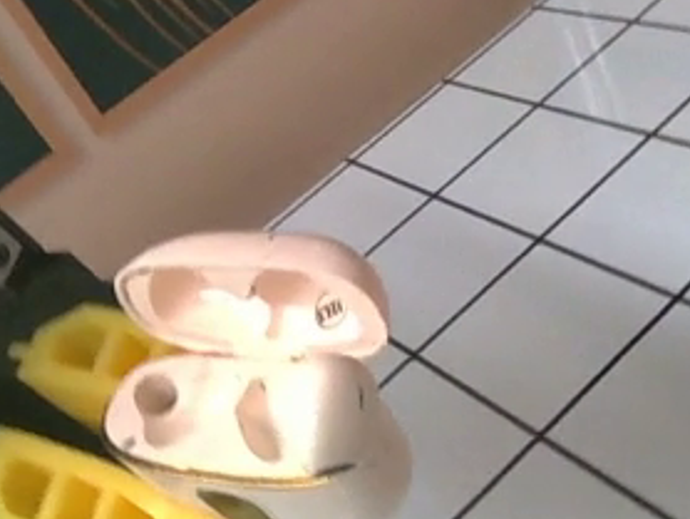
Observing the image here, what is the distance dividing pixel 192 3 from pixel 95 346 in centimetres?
56.0

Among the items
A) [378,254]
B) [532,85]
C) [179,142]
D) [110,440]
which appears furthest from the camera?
[179,142]

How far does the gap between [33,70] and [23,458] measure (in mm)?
527

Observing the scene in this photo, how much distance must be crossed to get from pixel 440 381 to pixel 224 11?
354mm

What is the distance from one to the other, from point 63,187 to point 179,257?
556mm

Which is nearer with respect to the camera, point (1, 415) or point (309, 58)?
point (1, 415)

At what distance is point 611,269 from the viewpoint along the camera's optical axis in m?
0.518

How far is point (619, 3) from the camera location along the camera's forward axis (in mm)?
719

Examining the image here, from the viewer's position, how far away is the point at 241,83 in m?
0.748

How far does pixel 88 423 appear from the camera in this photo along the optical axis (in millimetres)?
191

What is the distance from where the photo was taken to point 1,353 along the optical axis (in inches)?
7.89

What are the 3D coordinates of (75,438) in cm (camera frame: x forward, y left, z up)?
(19.0, 5.2, -3.4)

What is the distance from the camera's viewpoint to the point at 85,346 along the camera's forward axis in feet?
0.633

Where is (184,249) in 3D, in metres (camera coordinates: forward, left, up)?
(0.173, 0.028, 0.002)

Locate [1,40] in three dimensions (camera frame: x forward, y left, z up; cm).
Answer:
(64.9, 22.8, 14.5)

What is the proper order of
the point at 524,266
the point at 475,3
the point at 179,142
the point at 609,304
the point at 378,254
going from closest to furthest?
the point at 609,304 → the point at 524,266 → the point at 378,254 → the point at 179,142 → the point at 475,3

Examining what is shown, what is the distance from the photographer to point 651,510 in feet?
1.326

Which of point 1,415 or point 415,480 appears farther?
point 415,480

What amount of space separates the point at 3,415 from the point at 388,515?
0.083 m

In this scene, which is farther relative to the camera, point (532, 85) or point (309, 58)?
point (309, 58)

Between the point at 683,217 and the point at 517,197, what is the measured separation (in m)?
0.111

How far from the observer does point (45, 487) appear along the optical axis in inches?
7.32

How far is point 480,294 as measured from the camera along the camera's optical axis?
1.810 ft
